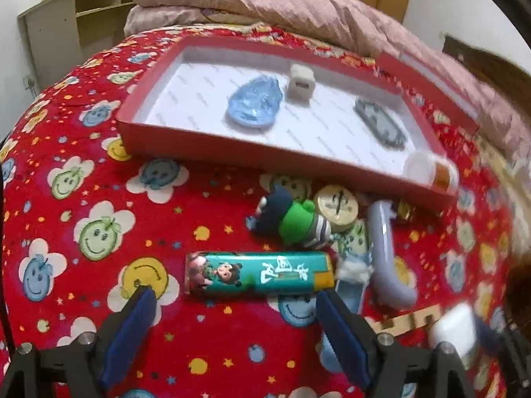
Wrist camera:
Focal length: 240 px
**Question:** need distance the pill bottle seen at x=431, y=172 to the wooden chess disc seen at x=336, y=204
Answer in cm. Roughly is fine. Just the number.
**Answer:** 9

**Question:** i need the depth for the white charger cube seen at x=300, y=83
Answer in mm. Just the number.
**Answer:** 188

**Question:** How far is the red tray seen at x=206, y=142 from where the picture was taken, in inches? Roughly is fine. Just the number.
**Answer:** 5

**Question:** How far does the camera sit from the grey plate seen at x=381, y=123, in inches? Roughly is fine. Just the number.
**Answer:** 8

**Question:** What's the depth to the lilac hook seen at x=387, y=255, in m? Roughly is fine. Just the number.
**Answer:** 0.12

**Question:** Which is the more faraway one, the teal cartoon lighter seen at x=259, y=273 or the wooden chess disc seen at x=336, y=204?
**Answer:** wooden chess disc

